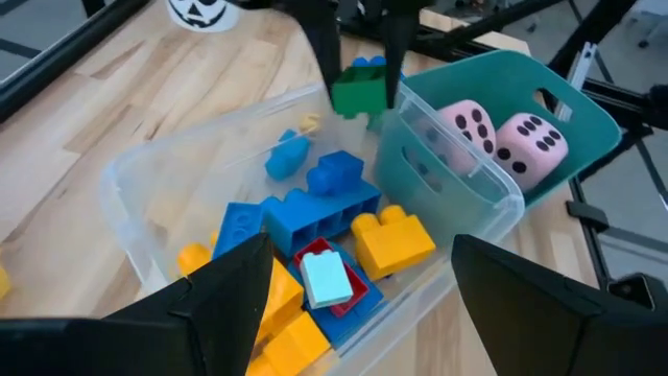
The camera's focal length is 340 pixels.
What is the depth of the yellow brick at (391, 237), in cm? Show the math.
Physical span ≈ 7.0 cm
Edges: (355, 252), (422, 226)
Apparent span = √((422 − 355)² + (252 − 226)²) = 72 px
Depth = focal length × physical span ÷ apparent span = 340 × 7.0 ÷ 72 = 33.1 cm
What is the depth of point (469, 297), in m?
0.096
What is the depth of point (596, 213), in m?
0.472
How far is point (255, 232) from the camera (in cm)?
28.0
